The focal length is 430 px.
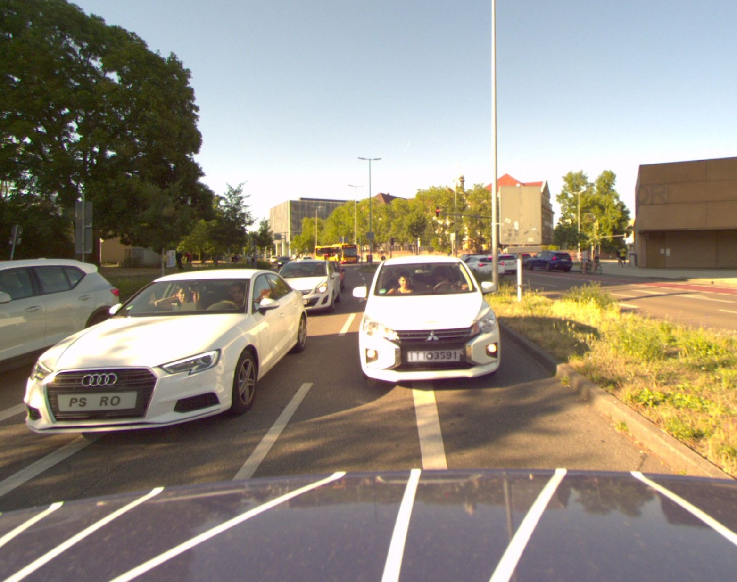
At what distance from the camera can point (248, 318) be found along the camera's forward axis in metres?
5.16

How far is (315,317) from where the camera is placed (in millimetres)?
12092

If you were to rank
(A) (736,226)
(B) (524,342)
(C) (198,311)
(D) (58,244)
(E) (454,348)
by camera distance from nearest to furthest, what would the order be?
1. (E) (454,348)
2. (C) (198,311)
3. (B) (524,342)
4. (A) (736,226)
5. (D) (58,244)

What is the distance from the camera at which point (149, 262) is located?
46856 millimetres

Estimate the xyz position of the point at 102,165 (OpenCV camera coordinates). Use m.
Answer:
(-16.82, -8.18, 29.19)

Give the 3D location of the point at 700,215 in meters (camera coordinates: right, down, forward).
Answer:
(22.58, -5.09, 26.32)

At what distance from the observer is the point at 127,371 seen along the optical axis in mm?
3893

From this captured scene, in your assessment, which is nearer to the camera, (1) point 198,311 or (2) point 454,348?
(2) point 454,348

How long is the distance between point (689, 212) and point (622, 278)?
8.73 meters

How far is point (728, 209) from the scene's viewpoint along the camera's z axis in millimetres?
25458

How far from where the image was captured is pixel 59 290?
24.3ft

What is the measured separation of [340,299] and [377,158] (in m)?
36.3

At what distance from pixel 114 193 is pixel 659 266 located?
1519 inches

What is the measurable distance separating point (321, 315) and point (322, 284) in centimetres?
97

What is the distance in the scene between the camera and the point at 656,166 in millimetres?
27423

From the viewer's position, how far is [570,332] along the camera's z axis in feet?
24.9

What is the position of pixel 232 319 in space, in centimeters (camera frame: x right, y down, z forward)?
(-158, 32, 540)

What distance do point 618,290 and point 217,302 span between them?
1601 centimetres

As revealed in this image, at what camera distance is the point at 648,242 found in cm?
3120

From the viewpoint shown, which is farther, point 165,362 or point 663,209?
point 663,209

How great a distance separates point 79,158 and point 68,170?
1.74m

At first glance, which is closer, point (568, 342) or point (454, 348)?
point (454, 348)

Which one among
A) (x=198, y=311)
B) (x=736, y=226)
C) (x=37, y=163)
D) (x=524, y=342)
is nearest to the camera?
(x=198, y=311)
